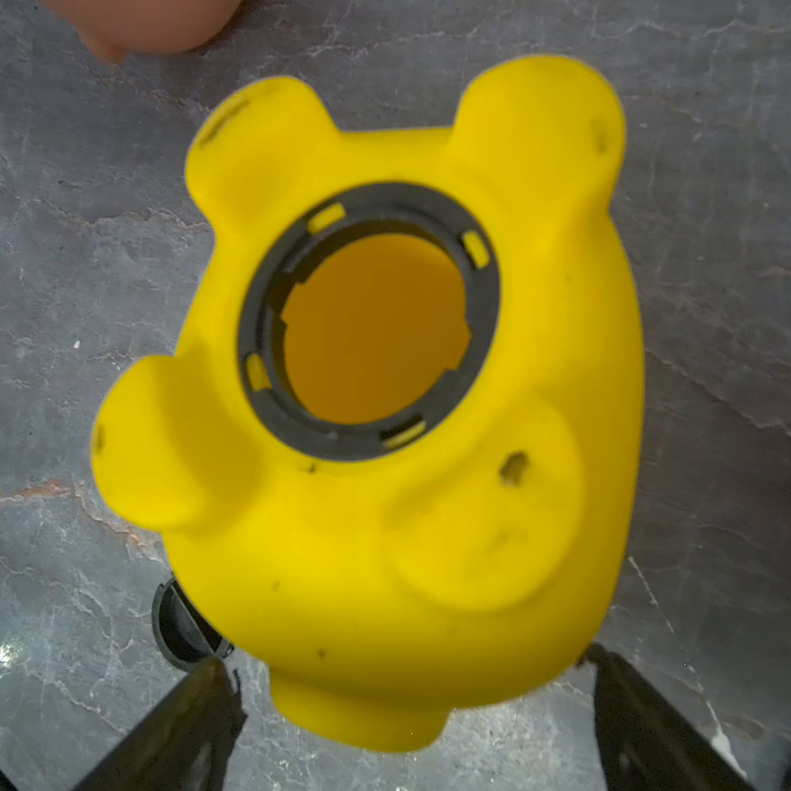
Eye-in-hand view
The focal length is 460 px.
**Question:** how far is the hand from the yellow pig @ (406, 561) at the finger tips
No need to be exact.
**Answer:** 5 centimetres

